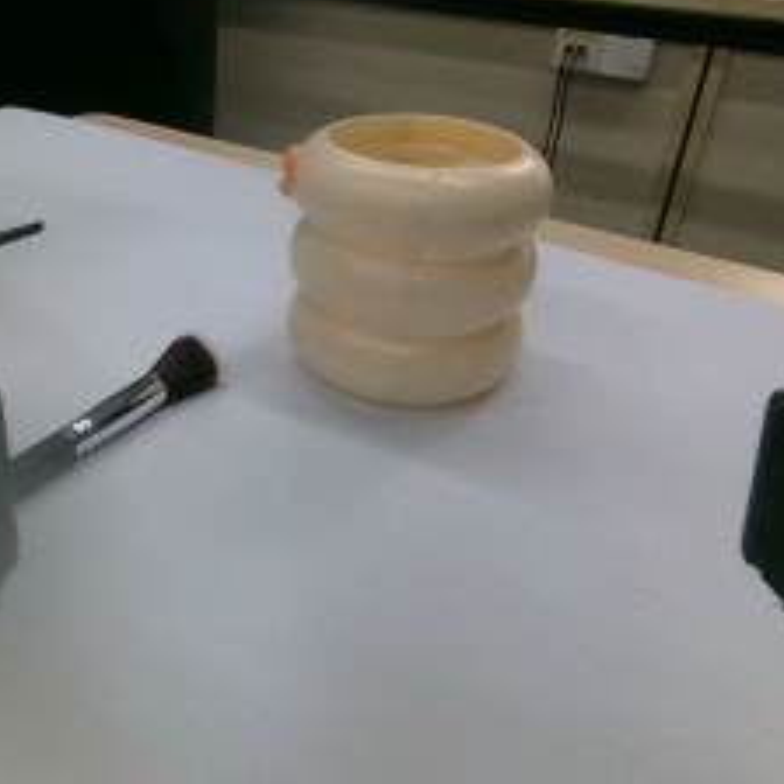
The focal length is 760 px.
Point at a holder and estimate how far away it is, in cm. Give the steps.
Location: (418, 260)
Edge pixels: (292, 259), (537, 259)
Size in pixels = 537 - 292 = 245 px
True size ≈ 9.7 cm
Depth = focal length · true size / size in pixels = 760 · 9.7 / 245 = 30.1 cm
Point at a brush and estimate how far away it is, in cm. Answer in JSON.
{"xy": [131, 404], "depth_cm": 29.3}
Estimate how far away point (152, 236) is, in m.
0.459
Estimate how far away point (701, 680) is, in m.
0.208
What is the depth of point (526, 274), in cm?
29.9
